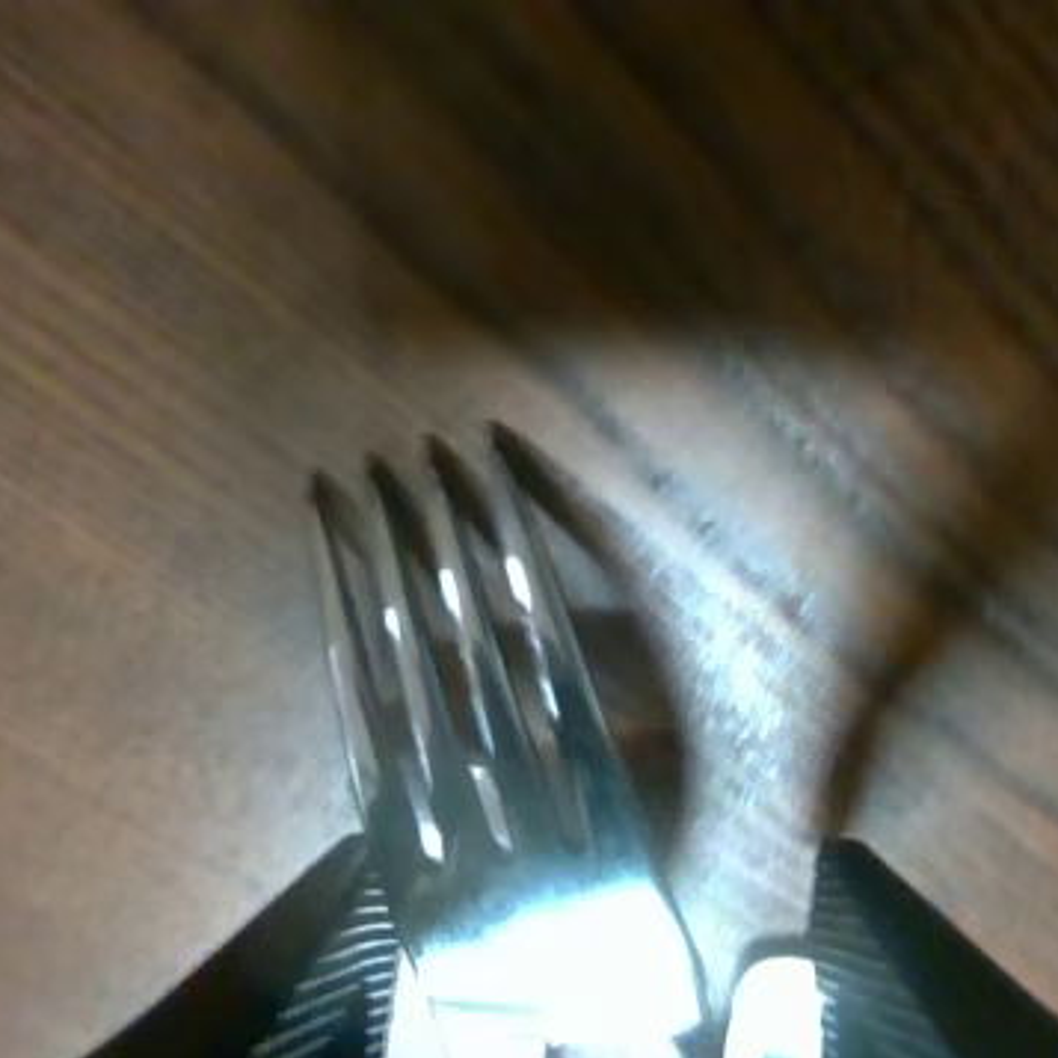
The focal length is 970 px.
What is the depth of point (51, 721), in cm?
10.2
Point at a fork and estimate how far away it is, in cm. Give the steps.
Pixel: (505, 831)
Opposite edges: (364, 811), (610, 734)
Size in the image = √((610 - 364)² + (811 - 734)²) = 258 px
True size ≈ 2.5 cm
Depth = focal length · true size / size in the image = 970 · 2.5 / 258 = 9.4 cm
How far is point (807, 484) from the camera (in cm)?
8.0
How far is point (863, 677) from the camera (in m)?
0.091
